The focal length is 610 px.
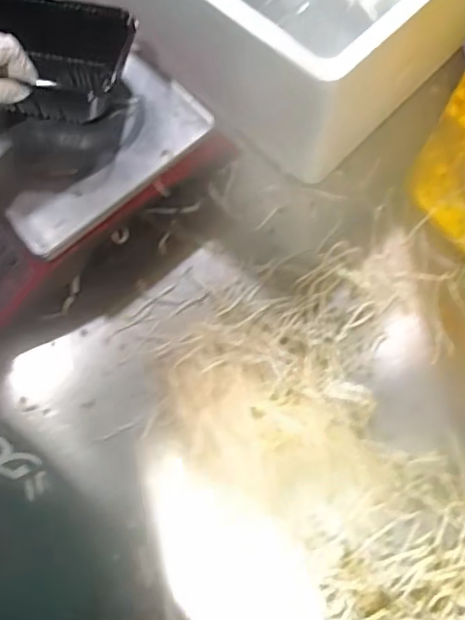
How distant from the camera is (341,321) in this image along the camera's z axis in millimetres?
646

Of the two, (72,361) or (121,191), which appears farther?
(72,361)

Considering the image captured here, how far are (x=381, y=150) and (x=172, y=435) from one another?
0.399m

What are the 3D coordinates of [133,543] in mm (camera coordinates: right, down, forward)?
(-89, 203, 592)

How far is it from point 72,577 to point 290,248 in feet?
1.224

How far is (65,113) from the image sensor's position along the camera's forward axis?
59.5cm

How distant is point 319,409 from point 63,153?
357 mm

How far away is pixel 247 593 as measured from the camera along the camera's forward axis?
1.907 ft

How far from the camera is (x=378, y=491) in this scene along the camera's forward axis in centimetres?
59.7

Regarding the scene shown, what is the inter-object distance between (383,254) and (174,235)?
23.4 centimetres

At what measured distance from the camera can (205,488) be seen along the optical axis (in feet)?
1.957

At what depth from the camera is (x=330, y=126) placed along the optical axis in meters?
0.574

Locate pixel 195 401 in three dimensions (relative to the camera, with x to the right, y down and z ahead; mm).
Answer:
(-36, 82, 606)

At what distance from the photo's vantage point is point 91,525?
598 mm

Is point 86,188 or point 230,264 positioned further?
point 230,264

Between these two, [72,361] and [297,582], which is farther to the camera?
[72,361]

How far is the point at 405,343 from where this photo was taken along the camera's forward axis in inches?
25.16

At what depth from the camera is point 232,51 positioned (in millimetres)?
574

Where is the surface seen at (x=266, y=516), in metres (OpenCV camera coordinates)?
(0.031, 0.181, 0.592)

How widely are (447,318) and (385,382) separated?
9.6cm

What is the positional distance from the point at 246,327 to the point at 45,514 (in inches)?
10.00
